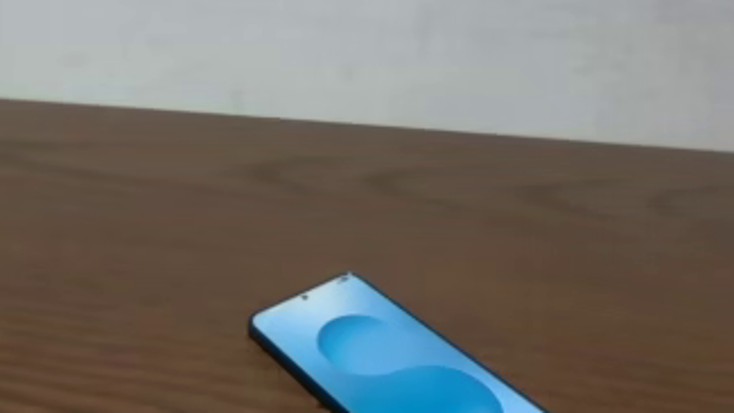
The point at x=590, y=312 — depth (cm)?
42.6
The point at x=213, y=21 is how far from the point at x=30, y=287 (cm)?
27.9
Camera-to-point at x=269, y=244 range (cm)?
44.7
The point at x=577, y=396 and the point at x=213, y=21: which one is nearer to the camera?
point at x=577, y=396
Which object lies further away from the lens, the point at x=71, y=23 or the point at x=30, y=287?
point at x=71, y=23
Give me the range from the camera to the point at x=114, y=150. (in cm)
53.4
How far is the point at x=590, y=312 located from the point at x=71, y=23 (cm)?
43.8
How much is the distance from the point at x=269, y=244 to the point at x=577, y=396 (cm)?
19.3
